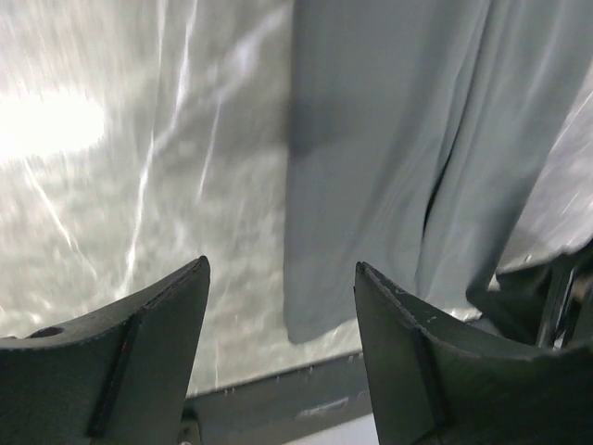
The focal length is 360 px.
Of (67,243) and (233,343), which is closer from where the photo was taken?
(67,243)

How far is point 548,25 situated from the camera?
224 millimetres

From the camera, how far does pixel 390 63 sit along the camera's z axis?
203 millimetres

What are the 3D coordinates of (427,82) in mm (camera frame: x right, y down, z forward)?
(80, -86, 218)

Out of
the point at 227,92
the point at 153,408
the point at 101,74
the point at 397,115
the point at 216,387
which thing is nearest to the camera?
the point at 153,408

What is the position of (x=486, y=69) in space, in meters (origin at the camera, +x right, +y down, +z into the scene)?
(0.121, -0.098, 0.227)

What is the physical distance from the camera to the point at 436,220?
0.941ft

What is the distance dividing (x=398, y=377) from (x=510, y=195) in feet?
0.897

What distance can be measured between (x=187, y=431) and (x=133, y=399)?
27.8 cm

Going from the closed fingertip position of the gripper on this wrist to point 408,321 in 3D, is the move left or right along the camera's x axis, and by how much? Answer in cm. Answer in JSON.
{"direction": "right", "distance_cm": 3.3}

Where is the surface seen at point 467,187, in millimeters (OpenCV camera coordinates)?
(133, -29, 279)

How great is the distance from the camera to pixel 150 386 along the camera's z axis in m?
0.092

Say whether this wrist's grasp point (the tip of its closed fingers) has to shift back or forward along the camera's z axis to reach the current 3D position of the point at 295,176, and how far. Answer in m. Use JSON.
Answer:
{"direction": "forward", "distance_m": 0.073}

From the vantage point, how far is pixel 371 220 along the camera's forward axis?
0.862 feet

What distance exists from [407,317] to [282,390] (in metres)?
0.287

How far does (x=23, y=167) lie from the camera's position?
6.67 inches

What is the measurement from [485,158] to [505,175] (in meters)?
0.033

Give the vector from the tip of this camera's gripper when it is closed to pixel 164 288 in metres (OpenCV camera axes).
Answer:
(-0.033, 0.001, -0.041)

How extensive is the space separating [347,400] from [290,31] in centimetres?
35.5

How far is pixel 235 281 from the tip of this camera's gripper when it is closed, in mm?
110

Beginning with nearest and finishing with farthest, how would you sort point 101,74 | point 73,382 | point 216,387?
point 73,382 → point 101,74 → point 216,387

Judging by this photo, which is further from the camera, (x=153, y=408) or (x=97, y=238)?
(x=97, y=238)

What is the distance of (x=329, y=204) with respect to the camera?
0.796 ft

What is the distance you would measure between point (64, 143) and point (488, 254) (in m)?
0.337

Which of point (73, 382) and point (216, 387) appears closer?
point (73, 382)

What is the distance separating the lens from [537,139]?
27.6 centimetres

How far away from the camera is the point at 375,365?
11.1 cm
